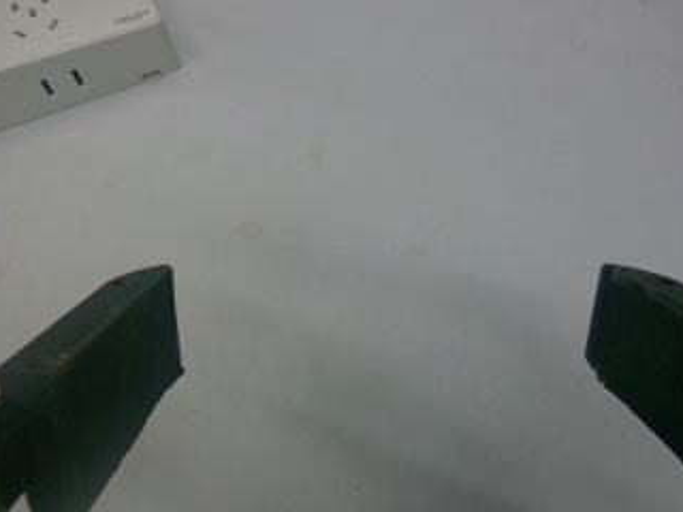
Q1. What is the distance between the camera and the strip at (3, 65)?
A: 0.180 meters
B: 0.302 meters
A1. A

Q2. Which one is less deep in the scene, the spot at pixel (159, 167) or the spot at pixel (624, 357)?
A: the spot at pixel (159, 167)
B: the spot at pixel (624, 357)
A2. B

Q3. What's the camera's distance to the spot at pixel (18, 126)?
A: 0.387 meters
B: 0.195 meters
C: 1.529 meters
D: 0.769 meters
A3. B

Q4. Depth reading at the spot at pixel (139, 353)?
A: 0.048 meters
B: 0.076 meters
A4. B

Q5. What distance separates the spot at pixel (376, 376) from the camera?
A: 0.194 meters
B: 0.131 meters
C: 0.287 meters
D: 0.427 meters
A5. B

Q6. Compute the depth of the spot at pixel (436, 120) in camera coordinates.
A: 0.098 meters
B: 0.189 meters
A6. B

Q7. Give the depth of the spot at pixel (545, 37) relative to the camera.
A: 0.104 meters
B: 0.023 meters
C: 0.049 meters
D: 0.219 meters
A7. D

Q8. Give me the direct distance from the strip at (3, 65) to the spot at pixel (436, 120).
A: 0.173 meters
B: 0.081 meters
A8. A

